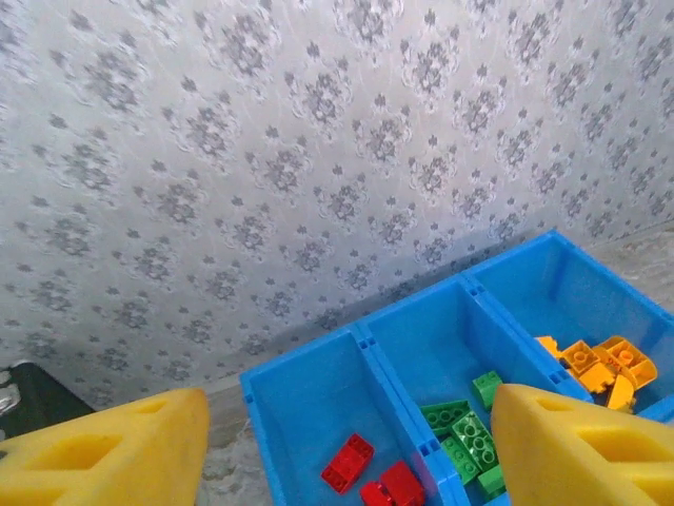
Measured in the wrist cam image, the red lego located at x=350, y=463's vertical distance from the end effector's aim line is 0.351 meters down.
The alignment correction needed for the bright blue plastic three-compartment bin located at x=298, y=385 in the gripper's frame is 0.060 meters to the left and 0.300 meters down.
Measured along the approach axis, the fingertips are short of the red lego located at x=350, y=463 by 0.256 meters.
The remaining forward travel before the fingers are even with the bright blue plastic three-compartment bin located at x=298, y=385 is 0.327 meters.
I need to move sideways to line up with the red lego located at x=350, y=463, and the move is 0.005 meters to the right.
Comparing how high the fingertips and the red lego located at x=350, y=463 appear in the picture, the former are higher.
